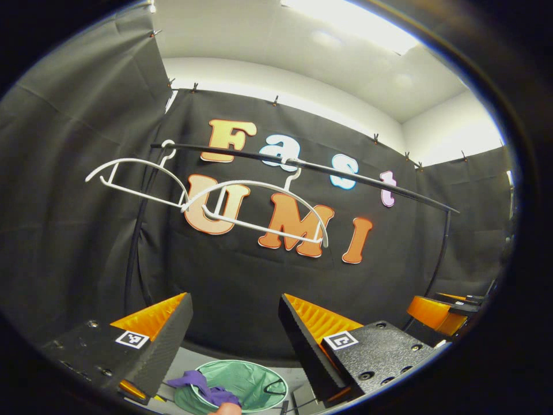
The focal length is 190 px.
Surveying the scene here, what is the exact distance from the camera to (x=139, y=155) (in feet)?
2.436

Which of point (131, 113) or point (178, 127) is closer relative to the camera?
point (131, 113)

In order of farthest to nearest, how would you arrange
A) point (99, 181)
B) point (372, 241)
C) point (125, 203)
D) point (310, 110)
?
point (310, 110)
point (372, 241)
point (125, 203)
point (99, 181)

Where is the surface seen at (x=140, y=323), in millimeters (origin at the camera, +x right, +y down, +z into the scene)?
(-79, 83, 68)

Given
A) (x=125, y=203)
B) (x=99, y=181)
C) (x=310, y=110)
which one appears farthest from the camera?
(x=310, y=110)

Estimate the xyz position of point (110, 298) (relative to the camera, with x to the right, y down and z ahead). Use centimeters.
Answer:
(-75.2, 50.7, 49.7)

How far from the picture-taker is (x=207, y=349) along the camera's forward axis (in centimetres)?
74.0

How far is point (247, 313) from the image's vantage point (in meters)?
0.789

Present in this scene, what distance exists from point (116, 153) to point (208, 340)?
123.6 cm

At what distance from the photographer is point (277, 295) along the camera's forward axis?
0.809m

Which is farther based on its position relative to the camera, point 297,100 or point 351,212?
point 297,100

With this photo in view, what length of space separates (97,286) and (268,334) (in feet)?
2.963

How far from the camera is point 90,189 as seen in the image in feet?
1.379

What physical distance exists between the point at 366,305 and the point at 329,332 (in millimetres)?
1008

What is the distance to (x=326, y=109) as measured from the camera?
1.107 meters

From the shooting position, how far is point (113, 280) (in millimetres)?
541

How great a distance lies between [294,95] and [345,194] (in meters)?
0.952

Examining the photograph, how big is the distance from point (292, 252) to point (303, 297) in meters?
0.280

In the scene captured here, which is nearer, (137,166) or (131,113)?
(131,113)

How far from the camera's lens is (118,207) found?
635 mm

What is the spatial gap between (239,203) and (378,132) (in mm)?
1049

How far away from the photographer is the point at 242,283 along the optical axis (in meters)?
0.814

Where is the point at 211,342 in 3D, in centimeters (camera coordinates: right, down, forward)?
(-32.5, 90.5, 75.1)
